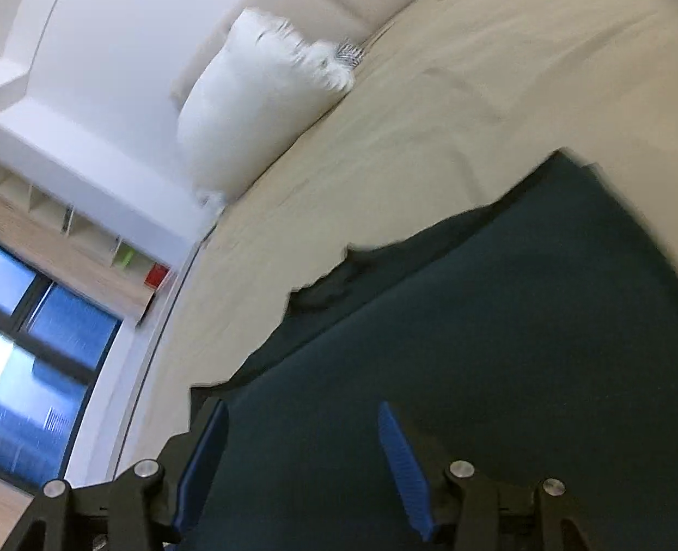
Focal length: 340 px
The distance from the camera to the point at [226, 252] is 0.89 meters.
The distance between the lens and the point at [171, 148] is 1.75 meters.
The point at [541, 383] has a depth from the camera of 0.13 meters.
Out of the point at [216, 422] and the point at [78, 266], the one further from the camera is the point at [78, 266].
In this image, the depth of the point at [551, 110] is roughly 0.26 meters.
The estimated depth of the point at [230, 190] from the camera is 1.11 meters.
